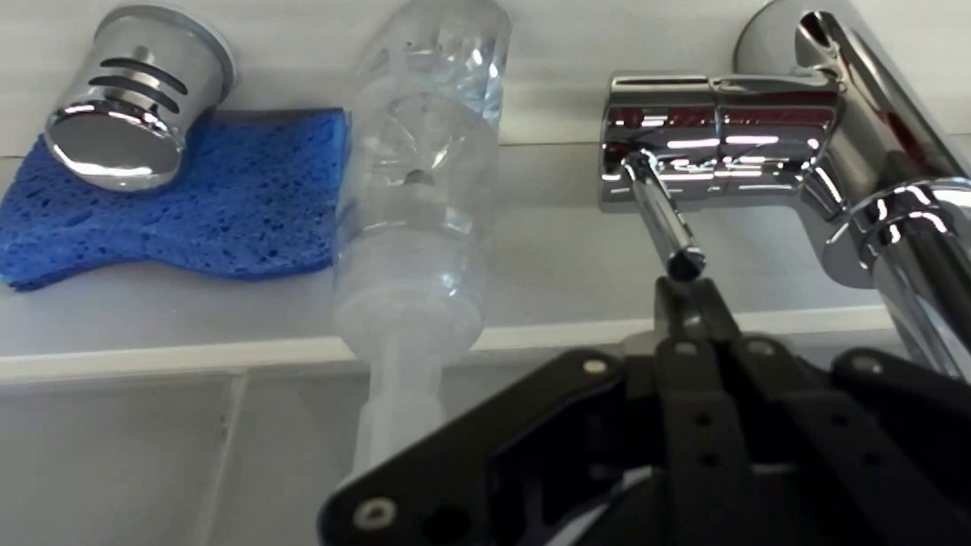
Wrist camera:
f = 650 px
Query: Suppose the image is rotated 180 degrees. Which of the chrome cap at pixel <138, 99> or the blue sponge would end up nearer the bottom edge?
A) the chrome cap B) the blue sponge
Result: A) the chrome cap
Query: Of the right or left border of the picture, which does the chrome cap at pixel <138, 99> sit away from?
A) right B) left
Result: A) right
